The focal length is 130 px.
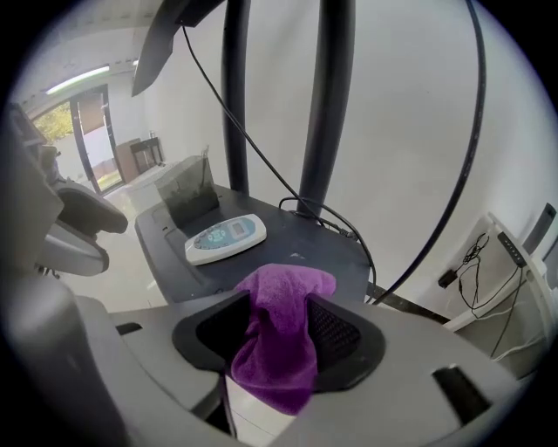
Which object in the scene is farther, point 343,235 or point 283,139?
point 283,139

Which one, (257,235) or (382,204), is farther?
(382,204)

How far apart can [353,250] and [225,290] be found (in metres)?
0.19

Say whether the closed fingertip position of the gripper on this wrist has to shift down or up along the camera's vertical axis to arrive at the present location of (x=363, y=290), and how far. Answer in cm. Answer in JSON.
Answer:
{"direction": "down", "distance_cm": 3.0}

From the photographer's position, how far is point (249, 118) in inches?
22.92

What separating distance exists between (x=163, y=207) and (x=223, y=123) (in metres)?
0.24

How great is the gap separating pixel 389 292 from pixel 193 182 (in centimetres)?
31.9

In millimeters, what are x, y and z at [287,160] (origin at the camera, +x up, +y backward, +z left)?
(316, -606, -31)

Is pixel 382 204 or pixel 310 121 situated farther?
pixel 382 204

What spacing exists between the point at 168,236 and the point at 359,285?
309 millimetres

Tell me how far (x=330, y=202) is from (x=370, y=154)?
0.889 feet

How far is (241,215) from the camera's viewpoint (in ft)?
0.80

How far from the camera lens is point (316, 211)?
22.9cm

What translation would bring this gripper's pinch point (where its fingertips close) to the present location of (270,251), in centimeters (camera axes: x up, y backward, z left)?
(1.6, -7.8, 0.7)

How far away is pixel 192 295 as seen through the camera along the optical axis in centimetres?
12.9

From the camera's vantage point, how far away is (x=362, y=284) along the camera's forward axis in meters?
0.15

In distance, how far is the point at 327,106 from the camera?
13.2 centimetres

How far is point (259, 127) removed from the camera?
23.18 inches

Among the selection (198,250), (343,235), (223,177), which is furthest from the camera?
(223,177)

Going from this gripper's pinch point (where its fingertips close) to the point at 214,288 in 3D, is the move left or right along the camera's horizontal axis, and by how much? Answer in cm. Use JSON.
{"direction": "left", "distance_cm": 7.1}

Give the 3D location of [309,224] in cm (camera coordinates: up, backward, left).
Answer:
(0.0, -22.9, -5.0)

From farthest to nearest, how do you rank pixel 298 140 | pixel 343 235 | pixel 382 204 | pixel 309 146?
pixel 298 140, pixel 382 204, pixel 343 235, pixel 309 146

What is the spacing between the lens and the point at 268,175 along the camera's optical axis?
695 mm

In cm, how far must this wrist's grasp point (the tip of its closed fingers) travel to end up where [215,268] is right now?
9.3

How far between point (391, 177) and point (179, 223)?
0.65m

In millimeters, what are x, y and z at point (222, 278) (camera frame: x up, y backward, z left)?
(-66, -149, 72)

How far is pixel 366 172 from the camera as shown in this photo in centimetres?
44.1
